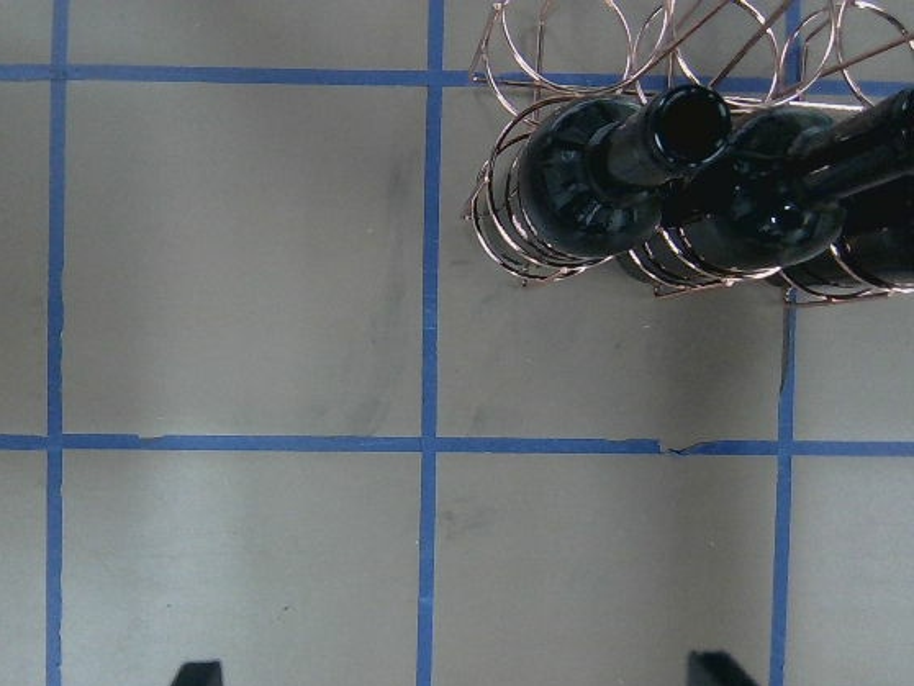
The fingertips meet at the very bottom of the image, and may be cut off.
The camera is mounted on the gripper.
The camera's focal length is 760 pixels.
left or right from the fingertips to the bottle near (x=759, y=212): right
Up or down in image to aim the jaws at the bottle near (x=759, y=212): up
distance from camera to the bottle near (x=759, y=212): 13 in
